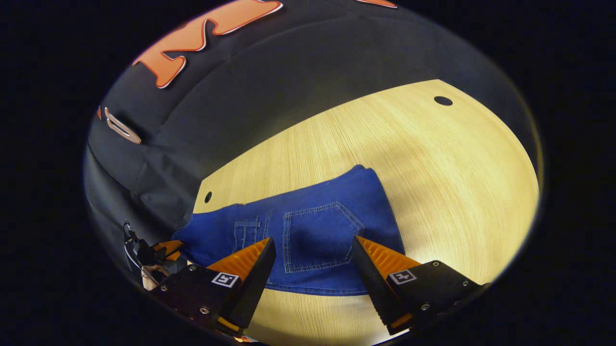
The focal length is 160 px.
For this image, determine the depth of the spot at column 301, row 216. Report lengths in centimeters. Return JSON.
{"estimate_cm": 24.5}

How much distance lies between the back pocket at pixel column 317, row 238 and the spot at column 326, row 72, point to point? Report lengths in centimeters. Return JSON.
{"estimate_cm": 41.6}

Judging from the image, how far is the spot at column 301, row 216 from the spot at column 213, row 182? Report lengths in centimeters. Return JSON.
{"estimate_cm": 51.1}

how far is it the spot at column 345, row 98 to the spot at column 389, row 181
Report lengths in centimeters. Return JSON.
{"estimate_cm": 31.2}

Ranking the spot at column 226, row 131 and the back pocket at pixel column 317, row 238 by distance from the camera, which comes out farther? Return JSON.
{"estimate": "spot at column 226, row 131"}

